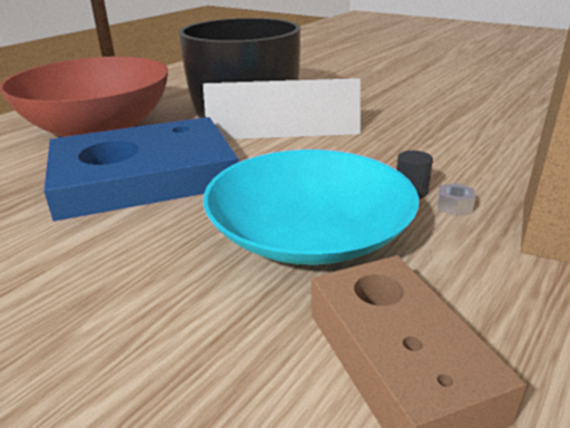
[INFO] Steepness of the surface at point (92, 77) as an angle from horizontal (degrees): 61
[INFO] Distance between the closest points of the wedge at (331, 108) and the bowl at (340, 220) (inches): 4.3
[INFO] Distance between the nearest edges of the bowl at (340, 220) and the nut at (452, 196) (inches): 1.3
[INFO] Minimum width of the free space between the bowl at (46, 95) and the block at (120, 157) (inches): 0.7
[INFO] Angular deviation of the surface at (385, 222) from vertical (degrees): 55
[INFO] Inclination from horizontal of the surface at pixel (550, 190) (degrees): 90
